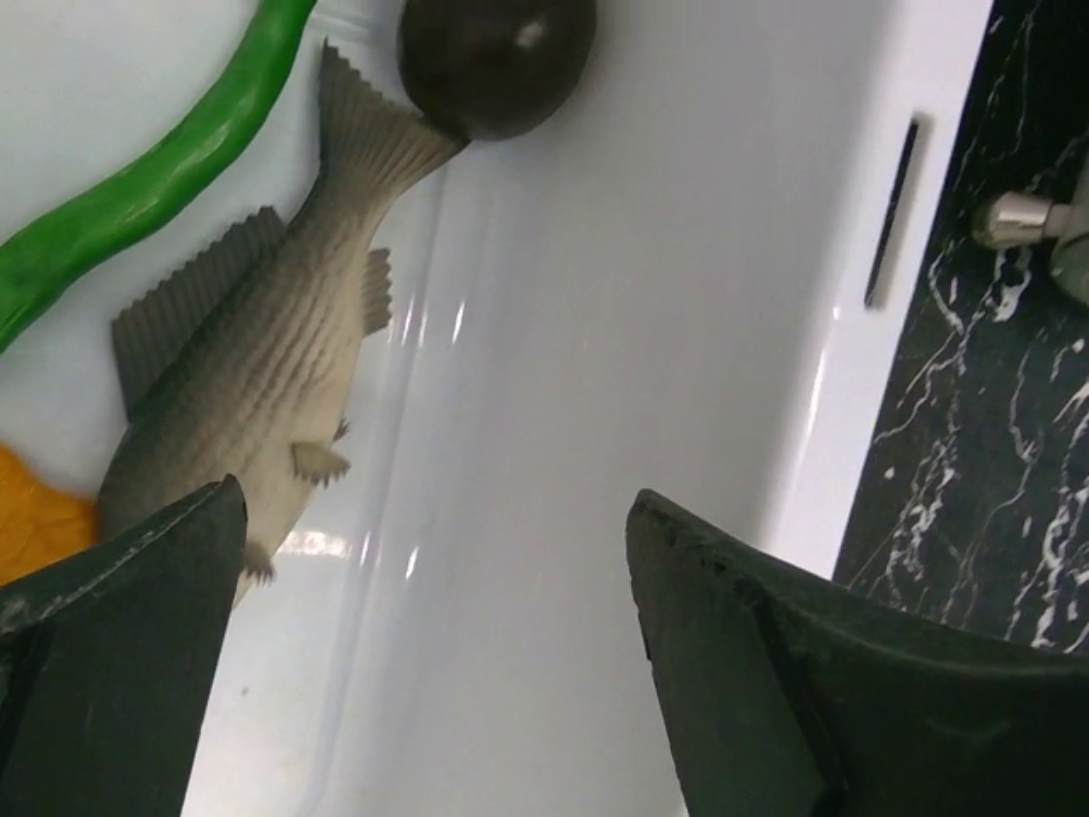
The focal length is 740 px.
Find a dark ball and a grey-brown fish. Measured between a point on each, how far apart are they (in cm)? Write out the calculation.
Dark ball: pixel (492, 51), depth ≈ 21.1 cm
Grey-brown fish: pixel (240, 336), depth ≈ 22.4 cm
Gap in the image plane ≈ 11.1 cm
Depth gap = 22.4 − 21.1 = 1.3 cm
Distance = √(gap in the image plane² + depth gap²) = √(11.1² + 1.3²) = 11.2 cm
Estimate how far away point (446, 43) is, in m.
0.214
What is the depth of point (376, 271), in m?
0.236
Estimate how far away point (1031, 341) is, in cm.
35.4
